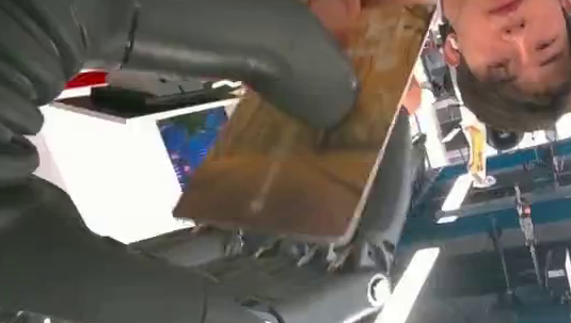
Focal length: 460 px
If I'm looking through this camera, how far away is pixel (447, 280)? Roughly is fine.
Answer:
296 cm, roughly.
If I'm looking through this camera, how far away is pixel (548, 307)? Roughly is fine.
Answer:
165 cm, roughly.
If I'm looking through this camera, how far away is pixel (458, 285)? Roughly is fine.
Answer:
290 cm, roughly.
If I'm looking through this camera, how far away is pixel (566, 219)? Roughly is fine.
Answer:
276 cm, roughly.
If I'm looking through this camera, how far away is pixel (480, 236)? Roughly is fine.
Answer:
326 cm, roughly.
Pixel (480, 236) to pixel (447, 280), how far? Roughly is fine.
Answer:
Roughly 53 cm in a straight line.
